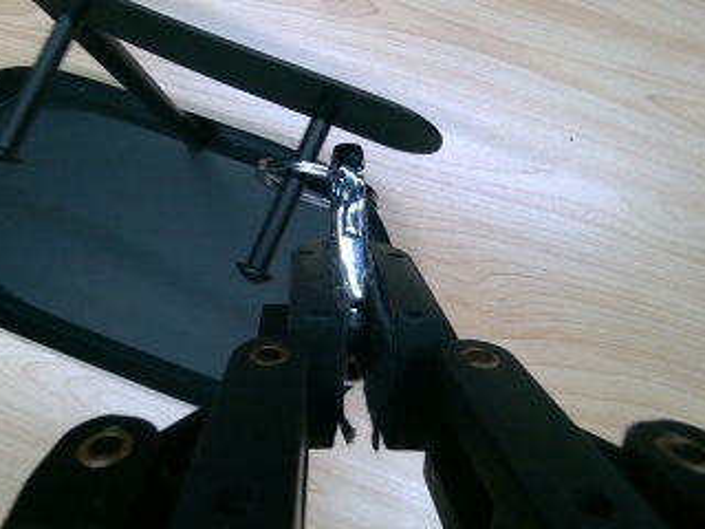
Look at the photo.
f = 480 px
Of the spot at pixel (349, 91) and the spot at pixel (256, 146), which one is farther from the camera? the spot at pixel (256, 146)
Of the silver metal clip at (349, 221) and the spot at pixel (697, 47), which one is farther from the camera? the spot at pixel (697, 47)
Tell me the distance from the viewpoint to the spot at pixel (490, 214). 30.2 cm
The silver metal clip at (349, 221) is how far from the spot at pixel (349, 91)? 2.5 cm
